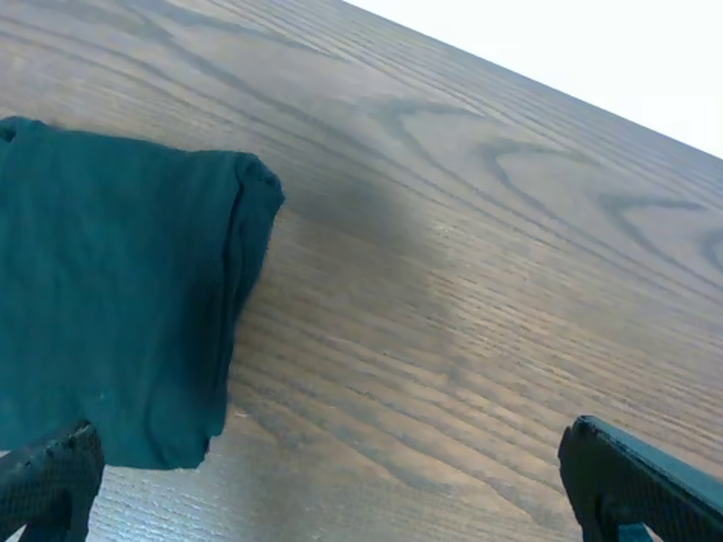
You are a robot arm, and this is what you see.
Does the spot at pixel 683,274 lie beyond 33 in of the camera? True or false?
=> false
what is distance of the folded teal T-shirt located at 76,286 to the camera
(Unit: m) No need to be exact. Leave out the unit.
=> 0.25
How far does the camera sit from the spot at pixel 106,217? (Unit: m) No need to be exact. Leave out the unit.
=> 0.26
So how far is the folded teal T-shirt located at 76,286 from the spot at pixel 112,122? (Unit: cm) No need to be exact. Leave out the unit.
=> 13
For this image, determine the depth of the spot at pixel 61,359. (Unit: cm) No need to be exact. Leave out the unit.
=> 23
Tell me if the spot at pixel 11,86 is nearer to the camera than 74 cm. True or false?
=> true
